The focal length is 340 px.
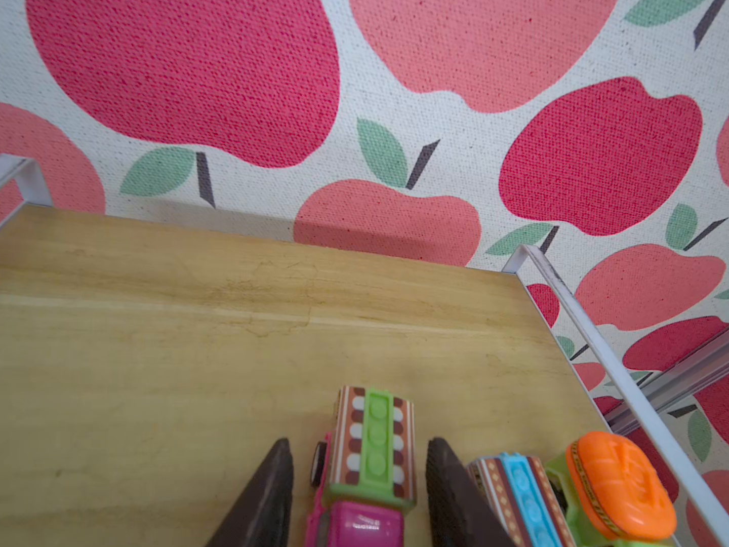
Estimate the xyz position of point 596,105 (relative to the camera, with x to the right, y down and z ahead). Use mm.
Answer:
(188, -128, 272)

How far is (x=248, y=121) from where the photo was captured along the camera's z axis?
247 millimetres

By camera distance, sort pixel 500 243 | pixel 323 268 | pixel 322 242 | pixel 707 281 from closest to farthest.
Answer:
pixel 323 268, pixel 322 242, pixel 500 243, pixel 707 281

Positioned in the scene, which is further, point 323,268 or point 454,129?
point 454,129

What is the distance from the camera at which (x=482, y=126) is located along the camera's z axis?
0.273 meters

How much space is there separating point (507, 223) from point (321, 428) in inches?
11.07

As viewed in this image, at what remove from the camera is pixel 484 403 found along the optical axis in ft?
0.533

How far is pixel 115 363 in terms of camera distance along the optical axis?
127 mm

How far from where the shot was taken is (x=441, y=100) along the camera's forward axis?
0.255 m

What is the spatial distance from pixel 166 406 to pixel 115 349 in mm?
31

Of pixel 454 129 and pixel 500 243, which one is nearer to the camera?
pixel 454 129

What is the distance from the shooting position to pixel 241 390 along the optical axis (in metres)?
0.134

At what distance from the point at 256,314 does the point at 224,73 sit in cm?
16.4

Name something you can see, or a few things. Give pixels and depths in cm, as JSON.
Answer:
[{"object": "shelf", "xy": [119, 340], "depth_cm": 13.3}, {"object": "wall", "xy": [251, 93], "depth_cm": 23.5}, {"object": "truck", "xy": [374, 451], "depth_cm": 10.0}]

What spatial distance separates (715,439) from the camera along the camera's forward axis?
0.521m

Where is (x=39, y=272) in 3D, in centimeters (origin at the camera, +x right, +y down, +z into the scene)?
(-13.7, 0.0, 14.2)

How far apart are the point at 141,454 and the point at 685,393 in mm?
733

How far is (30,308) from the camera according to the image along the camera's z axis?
0.431ft
